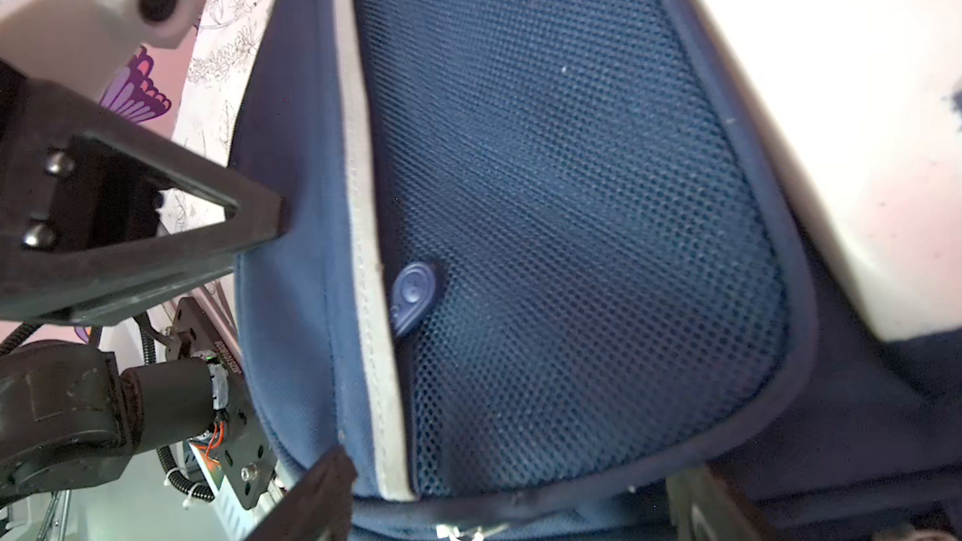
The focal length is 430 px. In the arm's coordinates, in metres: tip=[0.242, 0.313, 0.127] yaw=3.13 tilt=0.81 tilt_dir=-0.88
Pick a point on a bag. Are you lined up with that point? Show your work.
Bag: at (495, 119)
Going straight down, the gripper lands at: (507, 467)
Offset right in the picture ≈ -0.009 m
Offset up in the picture ≈ 0.079 m
Picture right, in the arm's axes = (cos(yaw), sin(yaw)) = (cos(3.13), sin(3.13)) = (-1.000, 0.012)
Picture up, in the arm's axes = (-sin(yaw), cos(yaw)) = (-0.012, -1.000)
Move = offset right × picture right + offset up × picture up = -0.009 × (-1.000, 0.012) + 0.079 × (-0.012, -1.000) = (0.008, -0.079) m
New position = tip + move = (0.242, 0.313) + (0.008, -0.079) = (0.250, 0.234) m
Length of the move = √(0.008² + (-0.079)²) = 0.079 m
Lined up (within 0.02 m)? 0.079 ≥ 0.02, so no
